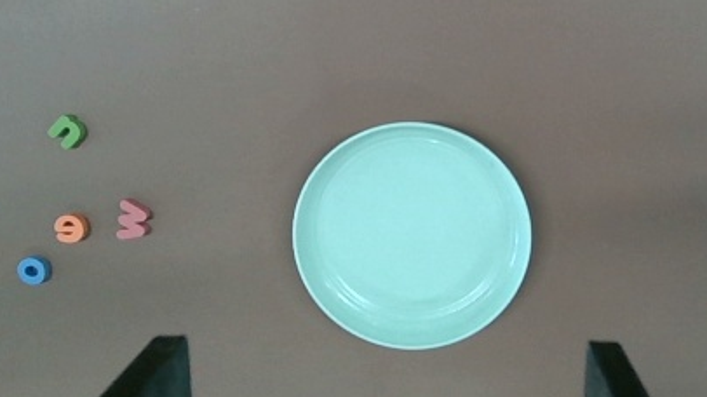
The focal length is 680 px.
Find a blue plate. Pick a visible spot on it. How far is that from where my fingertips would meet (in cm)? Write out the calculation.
Where the fingertips would meet: pixel (393, 356), depth ≈ 16.4 cm
Blue plate: pixel (411, 220), depth ≈ 57.4 cm
Forward = object depth − fingertip depth = 57.4 − 16.4 = 41.0 cm
Right of the fingertips ≈ -1.1 cm
Down from the fingertips ≈ 3.3 cm
Straight-line distance = √(forward² + right² + down²) = √(41.0² + (-1.1)² + 3.3²) = 41.1 cm
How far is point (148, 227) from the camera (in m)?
0.587
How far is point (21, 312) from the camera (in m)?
0.602
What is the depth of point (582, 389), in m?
0.601
